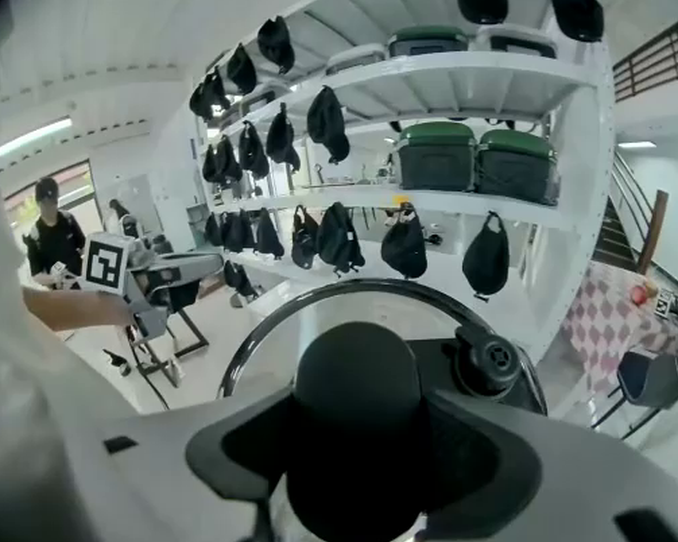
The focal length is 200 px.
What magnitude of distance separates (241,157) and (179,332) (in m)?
1.764

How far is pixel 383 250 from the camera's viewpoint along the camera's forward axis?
2.223 feet

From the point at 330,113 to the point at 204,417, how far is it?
2.495 feet

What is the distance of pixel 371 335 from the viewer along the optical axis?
0.100m

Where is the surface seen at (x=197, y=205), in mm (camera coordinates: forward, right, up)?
(3766, -2919, 1382)

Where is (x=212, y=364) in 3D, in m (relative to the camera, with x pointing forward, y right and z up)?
(1.358, -0.996, -0.695)

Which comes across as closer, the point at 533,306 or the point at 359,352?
the point at 359,352

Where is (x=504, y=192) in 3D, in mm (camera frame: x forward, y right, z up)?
(567, 575, 297)

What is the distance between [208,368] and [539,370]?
2.395m

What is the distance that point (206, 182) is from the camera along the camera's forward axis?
4.137 ft

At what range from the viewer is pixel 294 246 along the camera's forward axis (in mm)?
982

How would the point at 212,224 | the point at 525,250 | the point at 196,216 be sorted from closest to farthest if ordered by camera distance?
the point at 525,250
the point at 212,224
the point at 196,216

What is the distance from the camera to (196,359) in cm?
141.3

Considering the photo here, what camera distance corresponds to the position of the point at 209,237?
1.343 m

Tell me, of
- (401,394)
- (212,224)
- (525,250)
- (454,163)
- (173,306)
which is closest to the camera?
(401,394)

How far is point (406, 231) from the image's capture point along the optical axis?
62.2 cm

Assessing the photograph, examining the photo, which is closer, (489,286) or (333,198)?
(489,286)

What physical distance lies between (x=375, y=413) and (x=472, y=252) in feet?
1.929

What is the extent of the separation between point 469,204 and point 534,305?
1.995 ft

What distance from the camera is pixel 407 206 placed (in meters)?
0.613

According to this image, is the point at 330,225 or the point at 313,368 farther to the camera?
the point at 330,225

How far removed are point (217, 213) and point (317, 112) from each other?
1054 mm

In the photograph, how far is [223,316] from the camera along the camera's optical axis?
1.929 meters
